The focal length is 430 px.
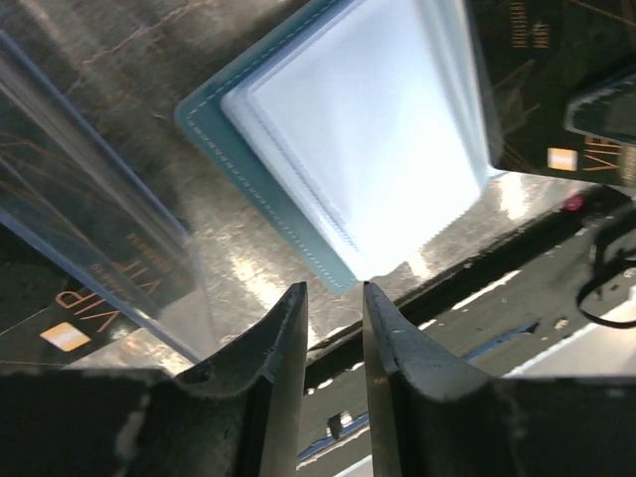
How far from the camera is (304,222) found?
158 mm

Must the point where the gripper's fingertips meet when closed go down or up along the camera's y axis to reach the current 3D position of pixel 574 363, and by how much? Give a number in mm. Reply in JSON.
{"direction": "down", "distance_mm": 88}

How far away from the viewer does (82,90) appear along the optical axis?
118 millimetres

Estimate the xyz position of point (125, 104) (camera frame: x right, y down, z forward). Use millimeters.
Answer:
(-54, -38, 124)

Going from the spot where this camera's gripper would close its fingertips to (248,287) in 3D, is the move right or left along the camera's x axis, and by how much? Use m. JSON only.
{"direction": "left", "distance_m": 0.035}

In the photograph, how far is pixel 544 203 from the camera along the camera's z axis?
21.1 cm

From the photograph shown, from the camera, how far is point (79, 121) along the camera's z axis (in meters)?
0.123

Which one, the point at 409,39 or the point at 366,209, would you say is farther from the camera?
the point at 366,209

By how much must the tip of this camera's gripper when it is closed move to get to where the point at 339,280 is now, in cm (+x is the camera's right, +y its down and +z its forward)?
(0.3, -0.1, 3.0)

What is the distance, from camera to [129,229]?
0.120 metres

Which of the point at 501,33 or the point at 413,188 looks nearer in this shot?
the point at 501,33

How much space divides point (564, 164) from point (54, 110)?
0.163m

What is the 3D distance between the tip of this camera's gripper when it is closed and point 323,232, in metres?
0.024

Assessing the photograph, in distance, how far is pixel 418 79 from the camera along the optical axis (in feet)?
0.435

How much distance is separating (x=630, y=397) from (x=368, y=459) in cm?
33.1

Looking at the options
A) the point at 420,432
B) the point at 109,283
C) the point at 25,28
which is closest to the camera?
the point at 420,432

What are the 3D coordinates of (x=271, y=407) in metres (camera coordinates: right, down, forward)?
(-0.007, 0.024, 0.062)

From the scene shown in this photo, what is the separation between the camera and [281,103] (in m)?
0.124

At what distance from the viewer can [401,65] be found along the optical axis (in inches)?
5.04

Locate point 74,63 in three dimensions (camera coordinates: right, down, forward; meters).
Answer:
(-0.063, -0.045, 0.114)

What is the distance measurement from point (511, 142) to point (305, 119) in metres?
0.081

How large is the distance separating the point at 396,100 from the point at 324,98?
0.024 m

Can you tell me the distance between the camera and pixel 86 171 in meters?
0.108

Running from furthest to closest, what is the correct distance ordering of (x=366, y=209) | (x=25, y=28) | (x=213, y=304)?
1. (x=213, y=304)
2. (x=366, y=209)
3. (x=25, y=28)

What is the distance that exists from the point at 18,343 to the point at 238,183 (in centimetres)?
8.0

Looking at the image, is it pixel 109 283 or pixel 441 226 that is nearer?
pixel 109 283

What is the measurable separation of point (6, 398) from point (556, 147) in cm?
16.4
